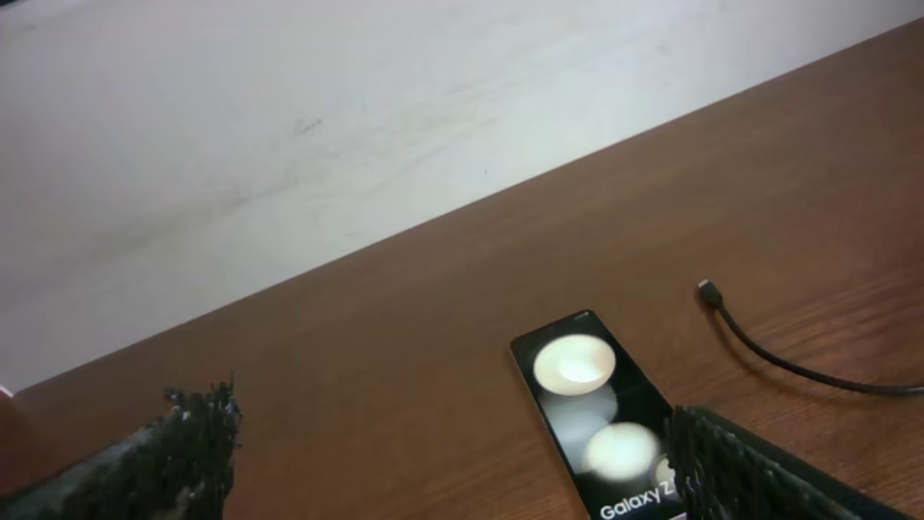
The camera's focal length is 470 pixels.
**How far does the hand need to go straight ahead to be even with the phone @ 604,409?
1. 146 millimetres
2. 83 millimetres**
1. 146 millimetres

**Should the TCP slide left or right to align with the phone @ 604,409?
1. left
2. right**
2. right

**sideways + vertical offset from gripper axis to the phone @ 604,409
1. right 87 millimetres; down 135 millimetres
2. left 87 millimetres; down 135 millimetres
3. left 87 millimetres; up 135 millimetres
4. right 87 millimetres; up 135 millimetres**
1. right 87 millimetres; down 135 millimetres

